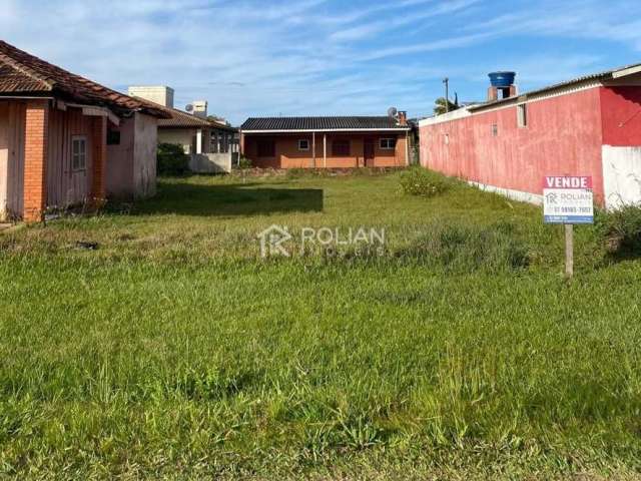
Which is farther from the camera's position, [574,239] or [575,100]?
[575,100]

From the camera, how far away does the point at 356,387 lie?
359 centimetres

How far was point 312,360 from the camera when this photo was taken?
4.10 meters

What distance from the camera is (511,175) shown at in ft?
55.2

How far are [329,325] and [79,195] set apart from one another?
10715 millimetres

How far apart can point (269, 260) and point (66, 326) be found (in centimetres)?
313

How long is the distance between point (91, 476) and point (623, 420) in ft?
9.22

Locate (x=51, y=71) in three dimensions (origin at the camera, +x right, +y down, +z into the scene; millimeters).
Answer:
(-6353, -3987, 13391)

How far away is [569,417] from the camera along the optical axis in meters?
3.19

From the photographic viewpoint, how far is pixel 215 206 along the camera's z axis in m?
15.1

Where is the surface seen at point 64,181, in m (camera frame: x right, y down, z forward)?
(-5.78, -1.32, 12.80)

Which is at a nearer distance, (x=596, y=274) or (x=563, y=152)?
(x=596, y=274)

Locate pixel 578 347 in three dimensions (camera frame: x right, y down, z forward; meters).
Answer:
(1.96, 0.81, 4.30)

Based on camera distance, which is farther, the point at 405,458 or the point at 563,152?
the point at 563,152

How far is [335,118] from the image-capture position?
129ft

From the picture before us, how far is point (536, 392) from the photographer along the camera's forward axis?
3490mm

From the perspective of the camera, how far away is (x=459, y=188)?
63.0 ft

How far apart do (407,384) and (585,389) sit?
1.09 meters

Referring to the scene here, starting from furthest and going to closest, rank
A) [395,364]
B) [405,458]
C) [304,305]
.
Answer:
[304,305]
[395,364]
[405,458]

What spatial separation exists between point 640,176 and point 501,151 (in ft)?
24.4

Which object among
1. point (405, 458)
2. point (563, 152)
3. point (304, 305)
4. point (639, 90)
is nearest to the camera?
point (405, 458)

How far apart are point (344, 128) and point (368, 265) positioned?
1108 inches

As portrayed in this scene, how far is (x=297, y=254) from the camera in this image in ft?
25.2
